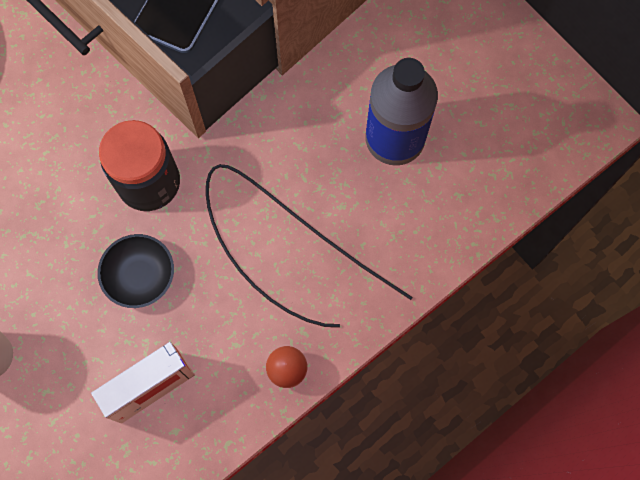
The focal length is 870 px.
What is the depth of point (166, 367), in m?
0.838
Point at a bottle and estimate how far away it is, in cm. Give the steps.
Location: (400, 112)
Opposite edges: (369, 107), (432, 115)
Apparent span = √((432 - 369)² + (115 - 107)²) = 64 px
Real span ≈ 6.3 cm
Distance = focal length · real span / apparent span = 870 · 6.3 / 64 = 85.6 cm
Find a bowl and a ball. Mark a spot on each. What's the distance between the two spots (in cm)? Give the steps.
Bowl: at (135, 271), depth ≈ 93.4 cm
Ball: at (286, 367), depth ≈ 86.6 cm
Offset in the image plane ≈ 19.0 cm
Depth offset = 93.4 - 86.6 = 6.8 cm
Distance = √(offset in the image plane² + depth offset²) = √(19.0² + 6.8²) = 20.2 cm
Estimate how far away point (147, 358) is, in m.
0.841
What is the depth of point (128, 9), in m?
1.020
